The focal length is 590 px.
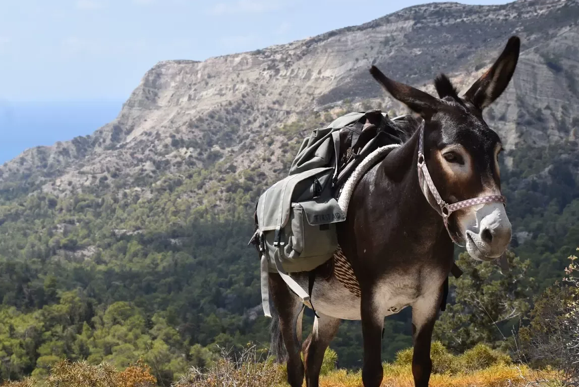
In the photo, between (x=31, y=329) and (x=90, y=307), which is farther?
(x=90, y=307)

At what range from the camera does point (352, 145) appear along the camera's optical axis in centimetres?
481

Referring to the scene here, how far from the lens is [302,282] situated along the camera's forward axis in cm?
473

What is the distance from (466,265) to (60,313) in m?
44.5

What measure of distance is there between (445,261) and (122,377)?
8.23 meters

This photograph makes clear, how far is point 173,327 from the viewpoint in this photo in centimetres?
5683

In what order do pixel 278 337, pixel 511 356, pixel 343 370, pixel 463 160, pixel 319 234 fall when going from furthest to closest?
pixel 511 356
pixel 343 370
pixel 278 337
pixel 319 234
pixel 463 160

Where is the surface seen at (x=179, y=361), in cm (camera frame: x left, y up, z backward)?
(788, -1211, -4147)

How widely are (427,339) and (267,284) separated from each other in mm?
1549

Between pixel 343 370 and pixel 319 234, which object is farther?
pixel 343 370

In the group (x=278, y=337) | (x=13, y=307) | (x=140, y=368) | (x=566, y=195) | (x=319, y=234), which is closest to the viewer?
(x=319, y=234)

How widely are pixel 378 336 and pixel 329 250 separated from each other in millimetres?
691

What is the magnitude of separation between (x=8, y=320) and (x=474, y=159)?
56.1 m

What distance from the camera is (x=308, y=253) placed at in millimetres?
4235

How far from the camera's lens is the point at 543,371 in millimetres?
6159

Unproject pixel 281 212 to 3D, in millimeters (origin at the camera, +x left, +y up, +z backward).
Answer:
(66, -147, -4541)

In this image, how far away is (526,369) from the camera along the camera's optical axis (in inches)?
272

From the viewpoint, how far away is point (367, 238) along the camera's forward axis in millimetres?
3959

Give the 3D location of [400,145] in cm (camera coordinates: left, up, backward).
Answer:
(-76, 33, -409)

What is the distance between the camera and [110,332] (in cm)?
5367

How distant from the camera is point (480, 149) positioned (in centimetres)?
337

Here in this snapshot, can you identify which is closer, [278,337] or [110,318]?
[278,337]

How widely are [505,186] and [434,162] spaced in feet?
274
